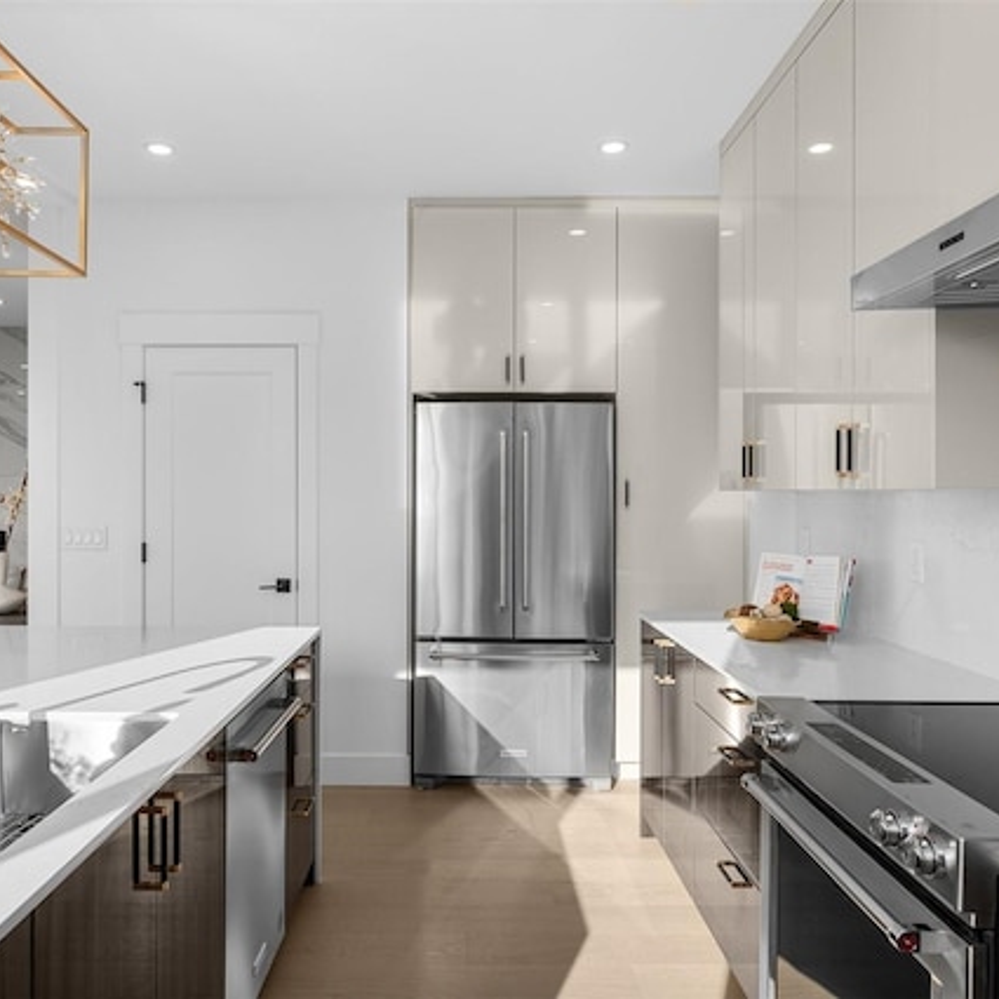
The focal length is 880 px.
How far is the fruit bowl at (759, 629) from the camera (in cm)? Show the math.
Edge pixels: (730, 626), (797, 629)
Physical size ≈ 21.4 cm
Size in pixels = √((797 - 730)² + (629 - 626)²) = 67 px
Depth = focal length × physical size / size in pixels = 880 × 21.4 / 67 = 281.1 cm
